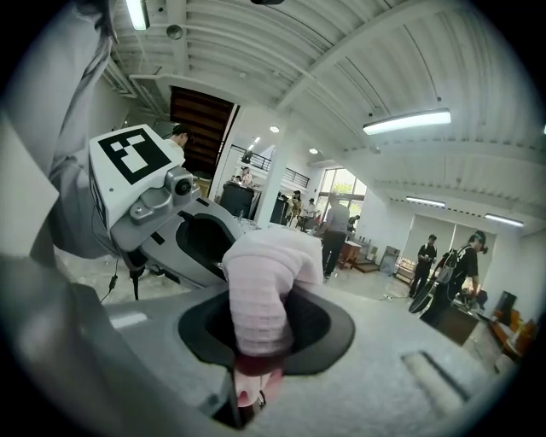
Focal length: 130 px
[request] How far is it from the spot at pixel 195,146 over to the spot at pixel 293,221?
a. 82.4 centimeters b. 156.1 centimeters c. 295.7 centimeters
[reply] c.
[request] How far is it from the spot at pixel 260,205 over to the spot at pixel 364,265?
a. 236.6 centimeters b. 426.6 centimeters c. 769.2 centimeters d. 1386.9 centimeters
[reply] b.
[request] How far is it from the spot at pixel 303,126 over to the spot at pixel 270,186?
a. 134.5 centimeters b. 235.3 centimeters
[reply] a.
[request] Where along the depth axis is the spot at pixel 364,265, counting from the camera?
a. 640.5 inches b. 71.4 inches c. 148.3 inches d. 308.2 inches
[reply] c.
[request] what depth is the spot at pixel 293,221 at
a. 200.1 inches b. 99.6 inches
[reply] b.
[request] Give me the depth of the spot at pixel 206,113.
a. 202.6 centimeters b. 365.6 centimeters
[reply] a.
